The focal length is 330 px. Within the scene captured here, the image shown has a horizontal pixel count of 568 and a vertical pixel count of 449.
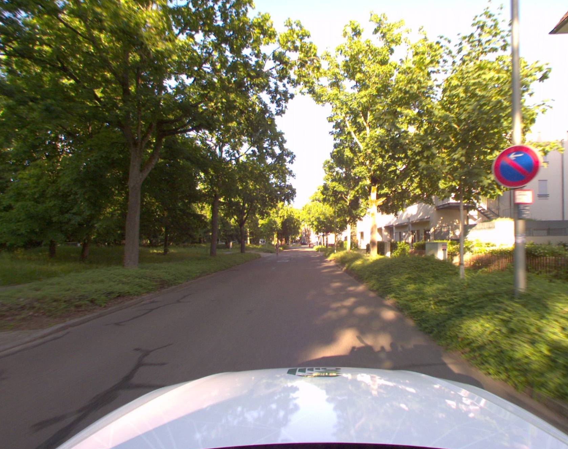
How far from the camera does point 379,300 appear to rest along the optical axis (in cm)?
815

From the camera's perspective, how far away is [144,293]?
1032cm

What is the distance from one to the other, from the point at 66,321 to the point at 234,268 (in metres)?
14.4

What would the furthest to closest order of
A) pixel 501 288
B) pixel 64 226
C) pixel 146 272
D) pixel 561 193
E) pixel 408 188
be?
pixel 561 193 > pixel 408 188 > pixel 64 226 > pixel 146 272 > pixel 501 288

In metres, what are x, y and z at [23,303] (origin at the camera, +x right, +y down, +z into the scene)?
(-5.29, 1.62, 7.11)

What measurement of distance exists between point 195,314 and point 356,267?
9.77m

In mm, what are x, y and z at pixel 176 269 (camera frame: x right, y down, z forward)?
(-4274, 1843, 13618)

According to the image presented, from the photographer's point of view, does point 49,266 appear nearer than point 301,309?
No

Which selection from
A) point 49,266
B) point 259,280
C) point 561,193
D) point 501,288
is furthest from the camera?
point 561,193

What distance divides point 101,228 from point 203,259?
18.8ft

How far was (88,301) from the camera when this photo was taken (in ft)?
26.7

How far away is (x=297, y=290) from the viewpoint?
10.3 metres

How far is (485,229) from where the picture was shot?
1986cm

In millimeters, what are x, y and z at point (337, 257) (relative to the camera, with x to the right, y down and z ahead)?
(4539, 2702, 26778)

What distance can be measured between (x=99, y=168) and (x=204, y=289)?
915cm

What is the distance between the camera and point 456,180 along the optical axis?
25.6 ft

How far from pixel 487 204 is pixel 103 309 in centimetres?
2685

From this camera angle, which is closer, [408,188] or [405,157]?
[405,157]

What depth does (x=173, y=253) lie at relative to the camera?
30.6m

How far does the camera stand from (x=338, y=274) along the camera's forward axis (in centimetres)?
1549

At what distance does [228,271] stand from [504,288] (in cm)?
1599

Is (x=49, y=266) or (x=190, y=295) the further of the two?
(x=49, y=266)

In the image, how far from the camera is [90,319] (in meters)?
7.41
